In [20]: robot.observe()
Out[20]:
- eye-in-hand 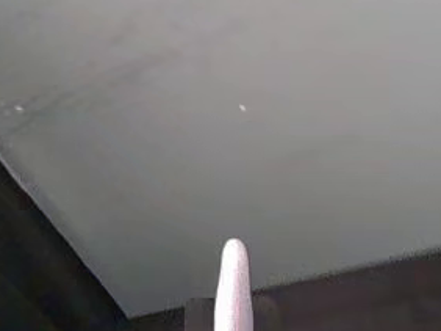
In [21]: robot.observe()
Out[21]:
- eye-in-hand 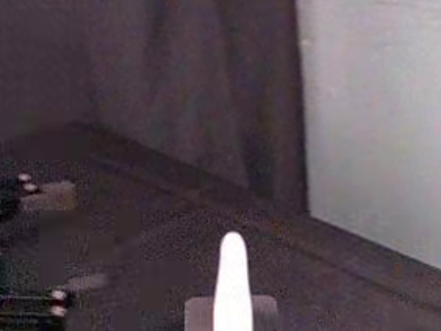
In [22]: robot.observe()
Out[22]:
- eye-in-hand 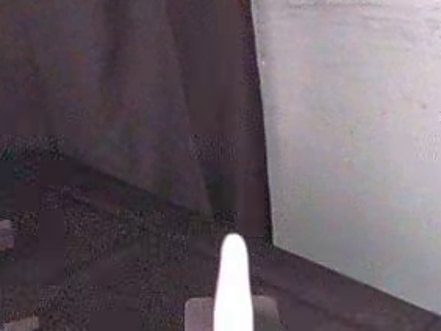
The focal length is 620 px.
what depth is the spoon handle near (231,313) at 5.8 in.
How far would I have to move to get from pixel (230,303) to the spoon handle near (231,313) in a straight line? 0.1 in.
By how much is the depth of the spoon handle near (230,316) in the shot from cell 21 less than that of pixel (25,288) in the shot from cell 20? 33.7 in.
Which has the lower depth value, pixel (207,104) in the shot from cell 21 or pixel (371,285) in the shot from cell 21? Pixel (371,285) in the shot from cell 21.
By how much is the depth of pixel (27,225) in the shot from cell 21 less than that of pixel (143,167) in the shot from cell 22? 12.5 in.
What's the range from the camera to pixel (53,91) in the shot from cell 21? 33.0 in.
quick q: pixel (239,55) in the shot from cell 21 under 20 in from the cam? No.
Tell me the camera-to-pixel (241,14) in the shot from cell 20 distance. 28.0 in.
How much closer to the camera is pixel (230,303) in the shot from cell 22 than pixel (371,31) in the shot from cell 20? 20.8 in.
